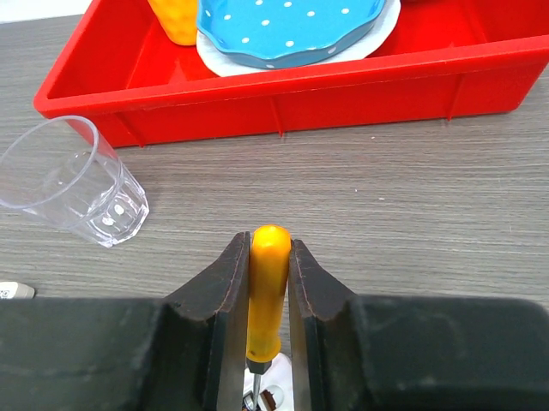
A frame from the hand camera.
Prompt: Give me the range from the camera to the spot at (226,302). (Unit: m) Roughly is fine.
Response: 0.08 m.

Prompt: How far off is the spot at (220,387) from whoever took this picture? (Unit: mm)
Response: 66 mm.

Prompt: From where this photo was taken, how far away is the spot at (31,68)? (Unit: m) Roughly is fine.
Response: 0.48 m.

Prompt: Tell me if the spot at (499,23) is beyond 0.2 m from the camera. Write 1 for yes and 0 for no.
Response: 1

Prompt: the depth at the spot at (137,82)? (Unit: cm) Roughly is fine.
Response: 41 cm.

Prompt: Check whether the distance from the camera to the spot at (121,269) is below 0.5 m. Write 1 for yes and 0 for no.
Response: 1

